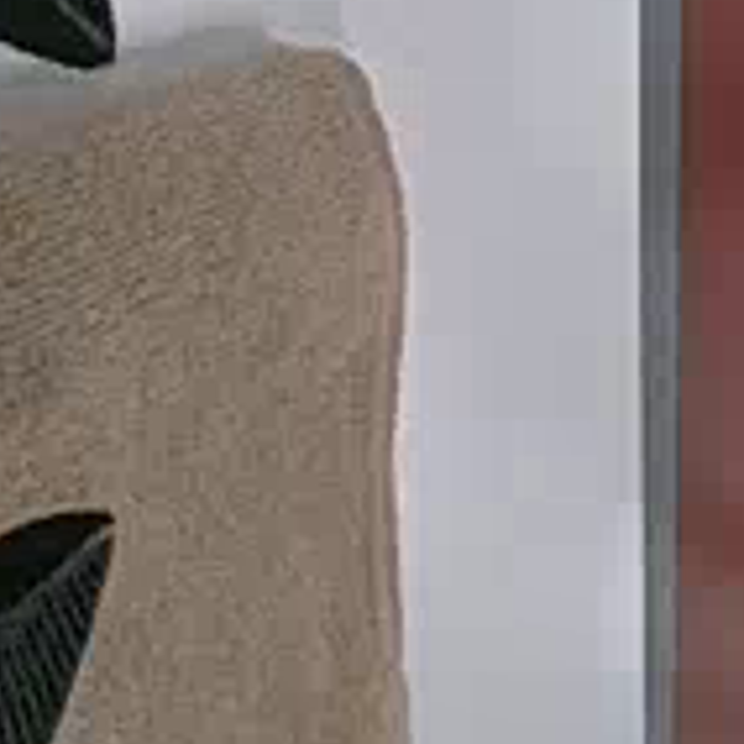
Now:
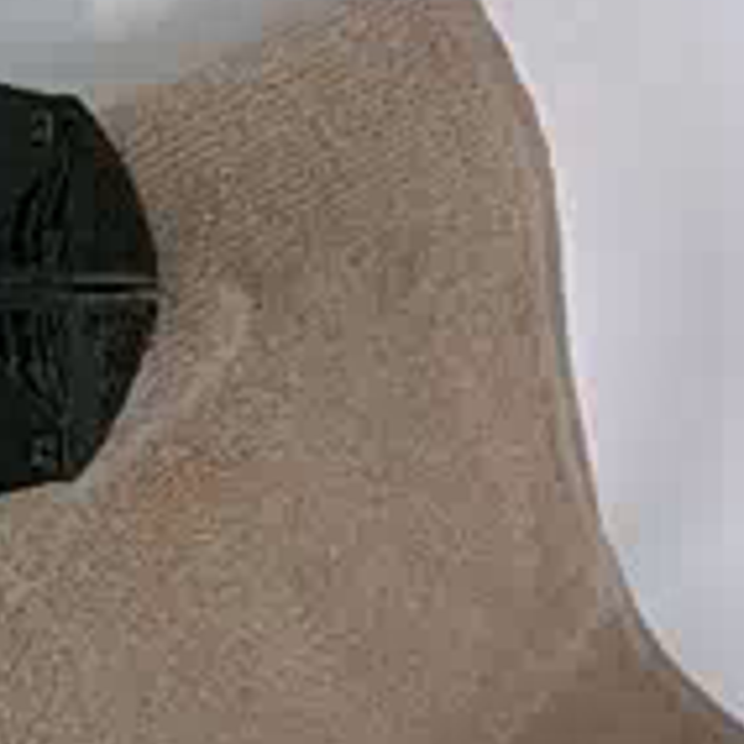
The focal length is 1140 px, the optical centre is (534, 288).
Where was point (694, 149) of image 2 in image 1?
out of view
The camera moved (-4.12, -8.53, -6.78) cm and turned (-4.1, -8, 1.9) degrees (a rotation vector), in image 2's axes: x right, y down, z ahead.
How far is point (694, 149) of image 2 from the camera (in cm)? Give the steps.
Same point in image 1: out of view, so can't triangulate
Depth by eye ≈ 36.6 cm
